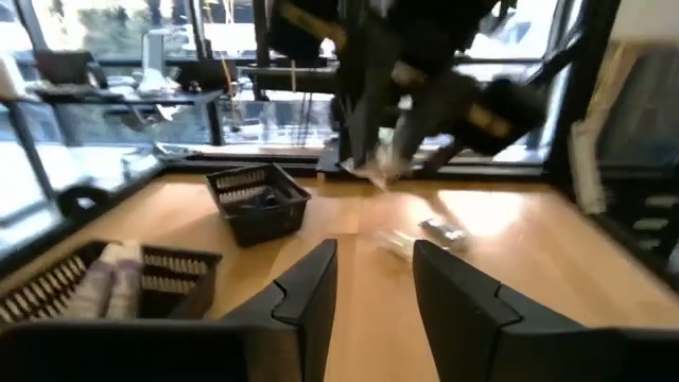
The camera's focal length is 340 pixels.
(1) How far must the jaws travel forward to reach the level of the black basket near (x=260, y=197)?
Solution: around 40.0 cm
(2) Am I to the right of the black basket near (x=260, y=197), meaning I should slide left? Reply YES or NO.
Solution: YES
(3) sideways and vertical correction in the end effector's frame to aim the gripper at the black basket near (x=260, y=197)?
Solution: left 13.9 cm, down 13.1 cm
